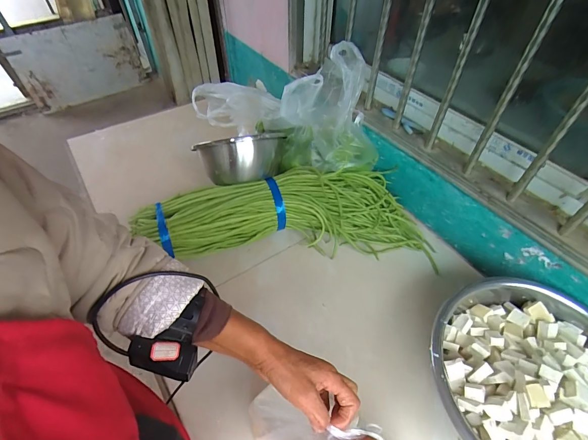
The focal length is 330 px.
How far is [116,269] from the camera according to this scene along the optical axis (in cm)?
34.6

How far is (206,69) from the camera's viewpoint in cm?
174.2

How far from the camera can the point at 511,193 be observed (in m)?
0.657

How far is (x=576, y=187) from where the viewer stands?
623 millimetres

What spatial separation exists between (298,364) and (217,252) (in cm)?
47.9

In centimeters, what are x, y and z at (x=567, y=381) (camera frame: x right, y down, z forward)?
(43.4, 25.7, 51.8)

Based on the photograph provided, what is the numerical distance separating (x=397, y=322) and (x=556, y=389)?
11.28 inches

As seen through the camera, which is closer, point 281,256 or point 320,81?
point 320,81

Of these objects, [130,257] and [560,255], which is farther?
[560,255]

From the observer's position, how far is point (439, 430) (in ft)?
1.932

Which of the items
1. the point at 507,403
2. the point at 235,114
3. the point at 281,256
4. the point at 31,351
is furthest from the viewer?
the point at 235,114

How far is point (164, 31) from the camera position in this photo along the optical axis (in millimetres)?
1992

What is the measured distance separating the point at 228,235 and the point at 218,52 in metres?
1.190

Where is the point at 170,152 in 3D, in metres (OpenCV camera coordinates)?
(-0.420, -0.230, 1.113)

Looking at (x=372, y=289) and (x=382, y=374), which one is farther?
(x=372, y=289)

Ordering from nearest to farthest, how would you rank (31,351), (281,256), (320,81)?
(31,351) → (320,81) → (281,256)

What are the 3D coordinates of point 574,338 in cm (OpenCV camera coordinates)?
(52.2, 22.2, 60.7)

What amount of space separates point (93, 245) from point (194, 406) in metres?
0.449

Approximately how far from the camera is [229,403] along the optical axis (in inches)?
24.45

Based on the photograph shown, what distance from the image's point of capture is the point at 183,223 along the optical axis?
0.740 metres

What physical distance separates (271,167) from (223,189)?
0.160 metres

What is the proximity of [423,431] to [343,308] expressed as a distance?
26.7 centimetres

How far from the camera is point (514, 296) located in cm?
66.9
